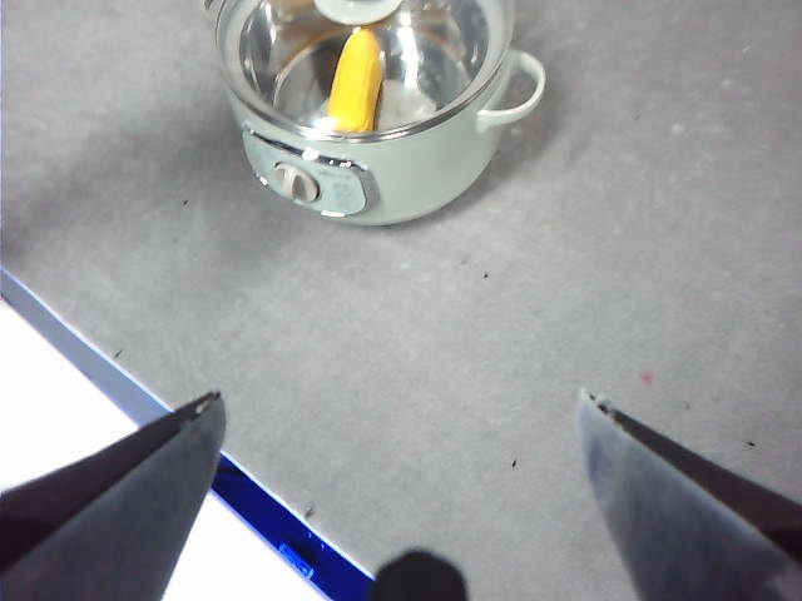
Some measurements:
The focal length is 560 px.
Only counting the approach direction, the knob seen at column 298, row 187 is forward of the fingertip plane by 34.5 centimetres.
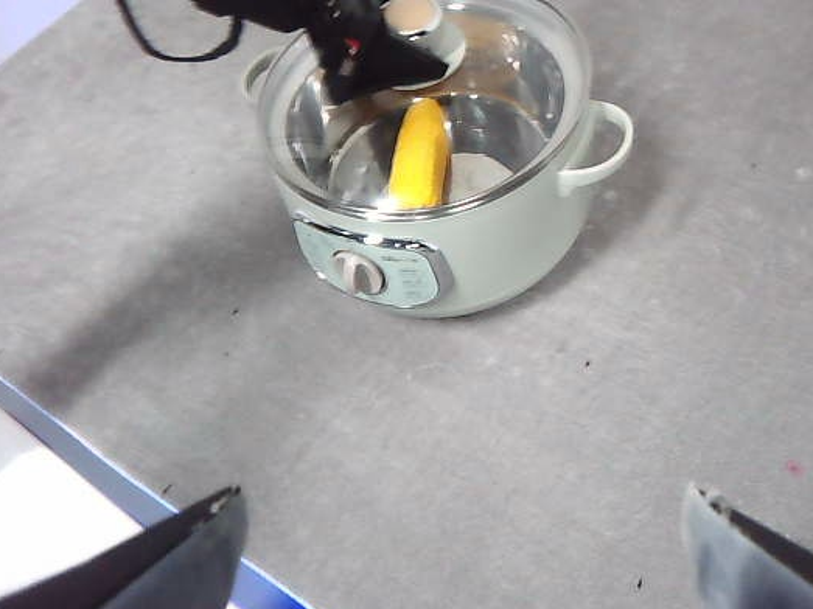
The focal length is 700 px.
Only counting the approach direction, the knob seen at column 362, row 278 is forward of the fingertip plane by 37.1 centimetres.
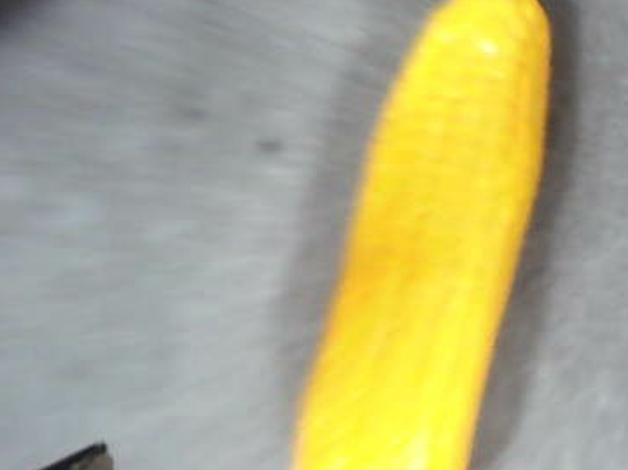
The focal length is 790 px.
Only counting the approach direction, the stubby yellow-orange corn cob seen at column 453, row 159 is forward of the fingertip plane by 6.0 centimetres.
